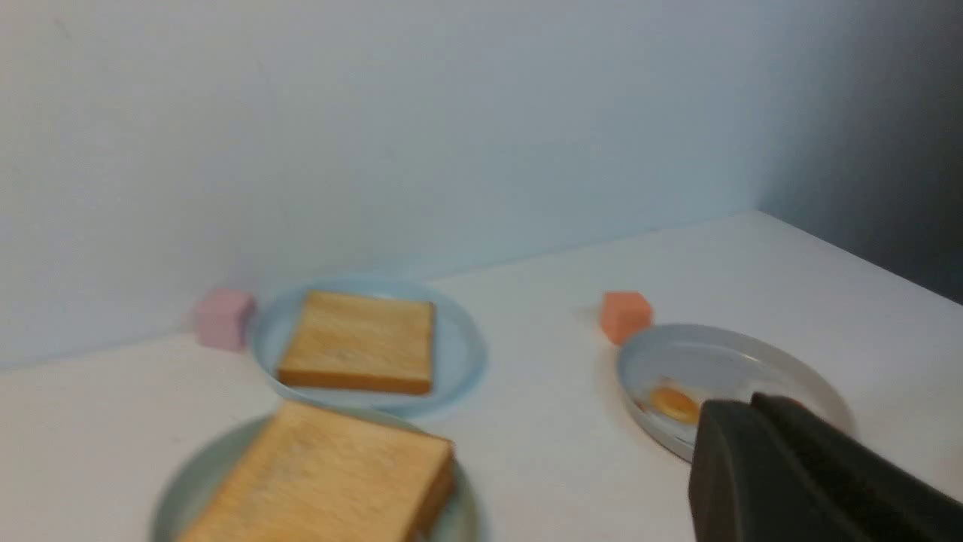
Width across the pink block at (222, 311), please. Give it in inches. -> Just about 1.5 inches.
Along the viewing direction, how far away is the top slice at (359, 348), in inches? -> I'd estimate 21.2 inches.
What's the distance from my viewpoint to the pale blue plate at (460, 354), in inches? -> Around 23.2 inches.
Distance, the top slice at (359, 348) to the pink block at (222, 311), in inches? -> Around 4.5 inches.
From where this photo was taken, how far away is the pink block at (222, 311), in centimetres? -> I'd estimate 54.2 centimetres.
